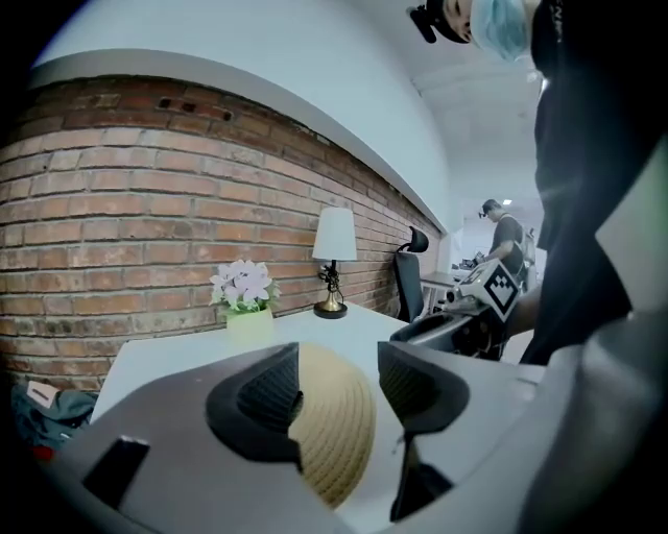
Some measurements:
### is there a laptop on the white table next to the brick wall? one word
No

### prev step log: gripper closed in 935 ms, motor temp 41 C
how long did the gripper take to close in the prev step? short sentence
The gripper took 935 ms to close.

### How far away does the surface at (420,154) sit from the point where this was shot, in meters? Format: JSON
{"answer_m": 0.943}

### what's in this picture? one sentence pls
A gripper's black fingers are at a woven straw-coloured item over a white table with a lamp and potted flowers by a brick wall, with people in the background.

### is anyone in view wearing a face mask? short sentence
Yes, someone is wearing a blue face mask.

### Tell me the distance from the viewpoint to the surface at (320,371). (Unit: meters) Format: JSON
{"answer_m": 0.286}

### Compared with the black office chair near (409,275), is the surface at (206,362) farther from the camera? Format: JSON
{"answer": false}

